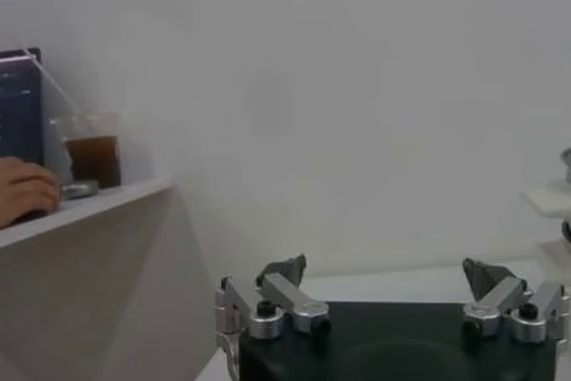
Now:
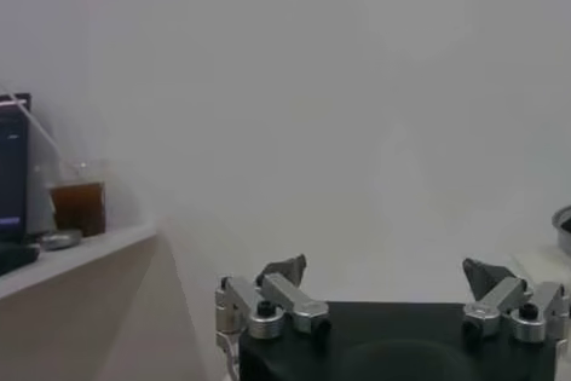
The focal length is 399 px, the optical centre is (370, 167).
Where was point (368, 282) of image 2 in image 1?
[377, 232]
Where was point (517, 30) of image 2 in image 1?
out of view
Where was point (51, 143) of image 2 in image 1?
[63, 97]
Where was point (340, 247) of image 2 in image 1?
[350, 198]
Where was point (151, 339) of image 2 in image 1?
[169, 288]
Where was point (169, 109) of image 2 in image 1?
[178, 62]
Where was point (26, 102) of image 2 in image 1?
[36, 56]
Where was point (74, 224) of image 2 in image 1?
[91, 175]
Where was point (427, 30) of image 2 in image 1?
out of view
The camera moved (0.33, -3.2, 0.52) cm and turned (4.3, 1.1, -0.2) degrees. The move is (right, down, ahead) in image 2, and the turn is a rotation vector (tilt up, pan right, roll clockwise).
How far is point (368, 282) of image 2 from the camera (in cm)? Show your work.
Same point in image 1: (377, 232)
Lens distortion: small
Without the rotation = (377, 232) rotated by (-4.3, -1.1, 0.2) degrees = (369, 263)
Disparity in y = 263 − 282 = -19 px
Pixels from centre = 263 − 167 = 96 px
Depth = (focal length × move down − pixels from centre × move ahead) ÷ disparity = (399 × (-3.2) − 96 × 0.52) ÷ (-19) = (-1276.8 − 49.92) ÷ (-19) = -1326.72 ÷ (-19) = 69.8 cm
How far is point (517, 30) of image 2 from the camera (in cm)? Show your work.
Same point in image 1: out of view, so can't triangulate
Depth by eye ≈ 64.4 cm
